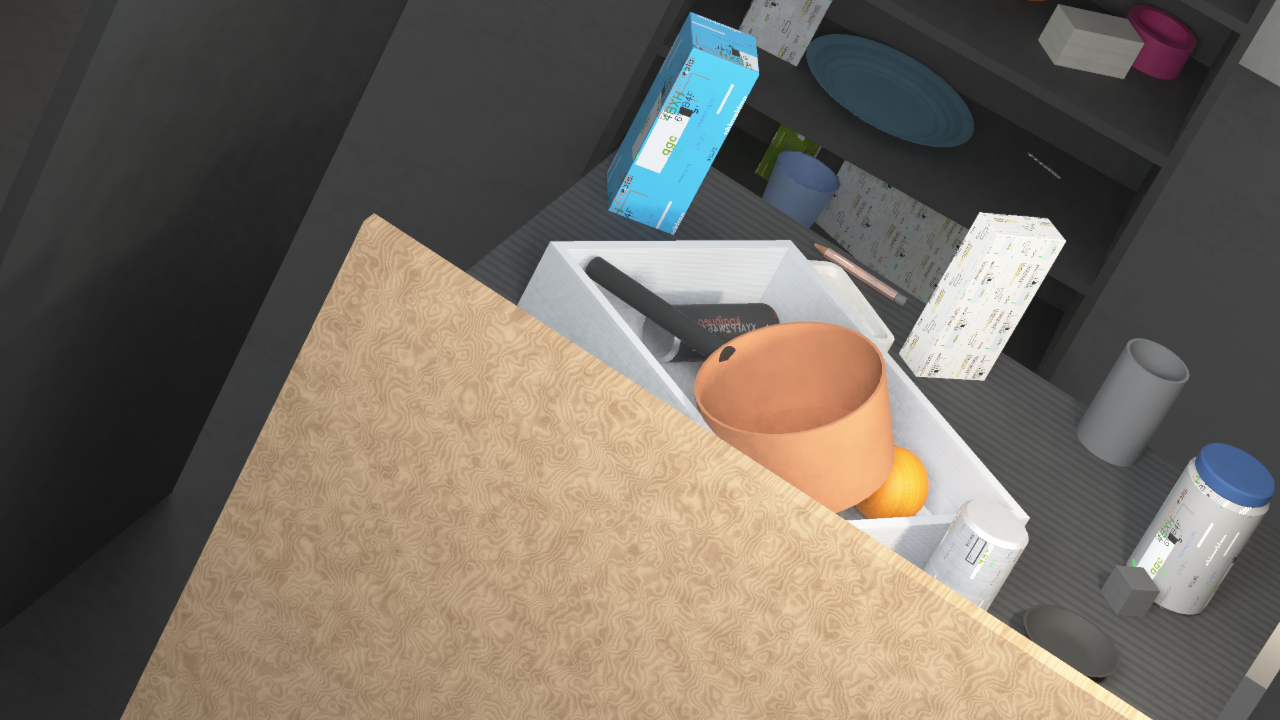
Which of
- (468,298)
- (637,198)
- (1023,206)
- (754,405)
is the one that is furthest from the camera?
(1023,206)

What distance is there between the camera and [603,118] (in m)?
6.056

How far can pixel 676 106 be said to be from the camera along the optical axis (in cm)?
430.6

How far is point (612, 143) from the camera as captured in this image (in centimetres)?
589.9

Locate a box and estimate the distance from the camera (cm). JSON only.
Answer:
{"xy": [682, 123], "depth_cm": 431.7}

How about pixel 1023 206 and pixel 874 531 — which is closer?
pixel 874 531

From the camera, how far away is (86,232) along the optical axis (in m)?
4.065

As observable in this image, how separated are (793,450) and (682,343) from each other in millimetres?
249

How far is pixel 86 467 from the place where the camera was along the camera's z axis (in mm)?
4547

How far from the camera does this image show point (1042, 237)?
4.317m

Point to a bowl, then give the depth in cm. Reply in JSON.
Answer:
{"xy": [1072, 640], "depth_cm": 409.3}

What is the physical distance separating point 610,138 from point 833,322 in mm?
1645

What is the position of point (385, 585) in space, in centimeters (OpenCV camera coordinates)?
(-21.6, 19.1, 385.6)

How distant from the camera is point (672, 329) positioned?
407.9cm

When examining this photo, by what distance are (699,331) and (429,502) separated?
373mm

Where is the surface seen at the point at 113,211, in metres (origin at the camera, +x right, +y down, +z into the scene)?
(-0.476, -0.134, 4.103)

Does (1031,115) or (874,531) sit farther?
(1031,115)

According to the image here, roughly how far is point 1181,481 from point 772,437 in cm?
46.0

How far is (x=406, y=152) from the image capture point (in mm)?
5755
